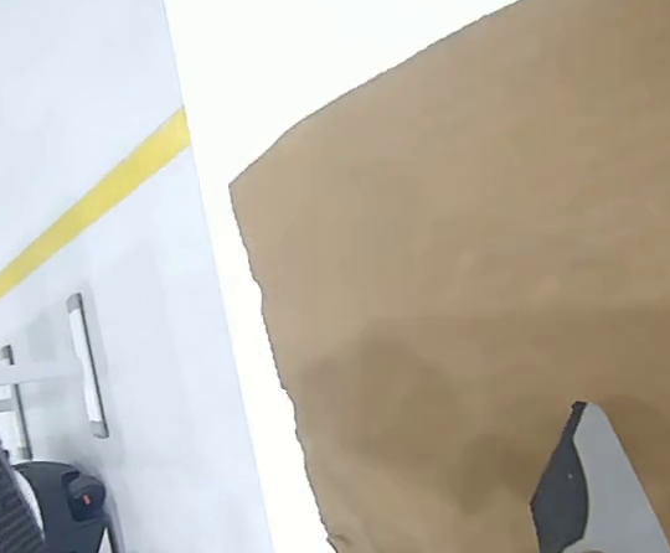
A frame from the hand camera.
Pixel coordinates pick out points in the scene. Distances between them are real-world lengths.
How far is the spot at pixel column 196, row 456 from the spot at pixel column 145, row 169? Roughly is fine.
0.8 m
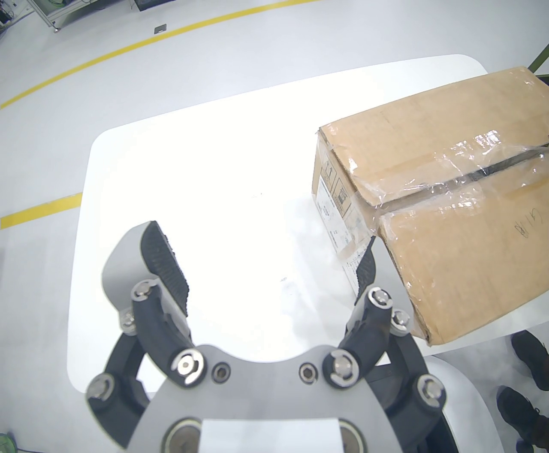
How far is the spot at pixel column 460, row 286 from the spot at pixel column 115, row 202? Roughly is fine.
0.6 m
